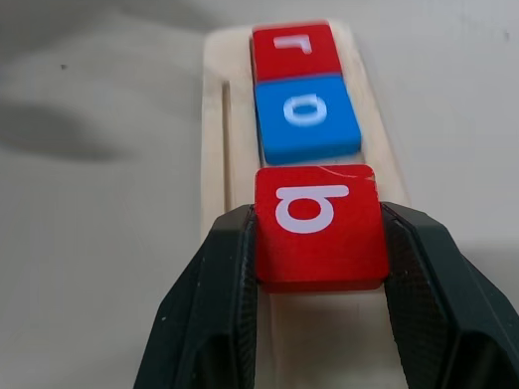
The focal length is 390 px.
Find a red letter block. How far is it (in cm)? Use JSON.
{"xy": [289, 51], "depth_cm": 14.8}
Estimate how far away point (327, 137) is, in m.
0.123
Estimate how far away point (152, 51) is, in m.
0.167
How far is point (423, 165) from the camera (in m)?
0.126
